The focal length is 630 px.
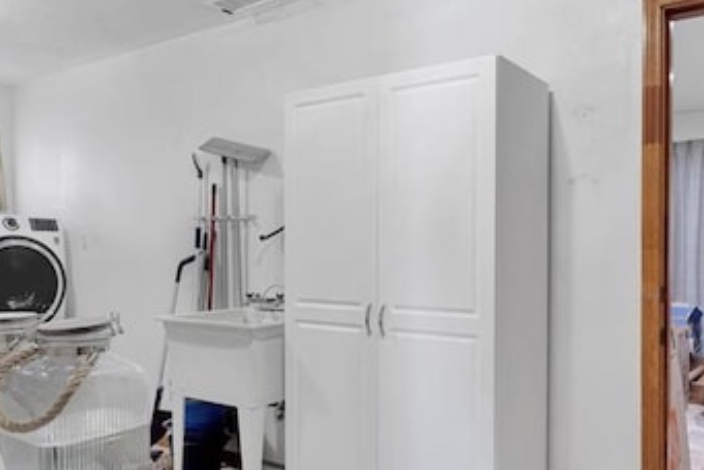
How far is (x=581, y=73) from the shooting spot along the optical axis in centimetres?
250

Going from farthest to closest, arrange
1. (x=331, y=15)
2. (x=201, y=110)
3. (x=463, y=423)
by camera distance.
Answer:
(x=201, y=110) > (x=331, y=15) > (x=463, y=423)

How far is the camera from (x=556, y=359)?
250 cm

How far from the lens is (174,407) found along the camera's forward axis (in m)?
2.95

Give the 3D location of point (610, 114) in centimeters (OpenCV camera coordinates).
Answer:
(97, -45, 244)

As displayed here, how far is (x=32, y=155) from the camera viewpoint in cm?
473

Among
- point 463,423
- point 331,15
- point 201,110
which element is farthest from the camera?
point 201,110

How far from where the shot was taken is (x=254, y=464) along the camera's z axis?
2666 millimetres

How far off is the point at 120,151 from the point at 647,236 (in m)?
3.23

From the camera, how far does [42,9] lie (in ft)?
11.3

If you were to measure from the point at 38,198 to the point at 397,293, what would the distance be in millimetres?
3452

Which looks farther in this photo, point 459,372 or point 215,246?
point 215,246

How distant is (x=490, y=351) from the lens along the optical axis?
209cm

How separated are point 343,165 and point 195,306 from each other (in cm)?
170

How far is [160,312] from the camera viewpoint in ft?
13.0

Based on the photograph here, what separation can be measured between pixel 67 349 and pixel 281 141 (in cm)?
246

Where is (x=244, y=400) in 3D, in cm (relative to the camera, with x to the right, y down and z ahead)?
(-46, 72, 267)

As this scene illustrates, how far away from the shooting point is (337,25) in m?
3.17

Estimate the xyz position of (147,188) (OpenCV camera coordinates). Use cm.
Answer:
(-129, -28, 403)

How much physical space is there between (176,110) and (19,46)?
1089 mm

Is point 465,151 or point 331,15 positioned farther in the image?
point 331,15

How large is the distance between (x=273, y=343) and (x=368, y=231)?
2.33 feet

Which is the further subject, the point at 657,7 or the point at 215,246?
the point at 215,246
